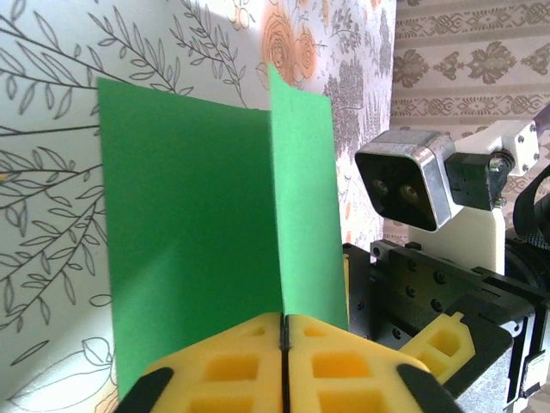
| the surface at (375, 69) vs the surface at (250, 73) closest | The surface at (250, 73). |
| depth gap the surface at (213, 150) vs the surface at (79, 150) | 4.4cm. |
| nearer the camera, the surface at (58, 121) or the surface at (536, 377) | The surface at (58, 121). |
| lens-to-surface at (407, 166) distance | 14.1cm. |
| distance from the surface at (375, 69) to the surface at (250, 73) | 33.2cm. |
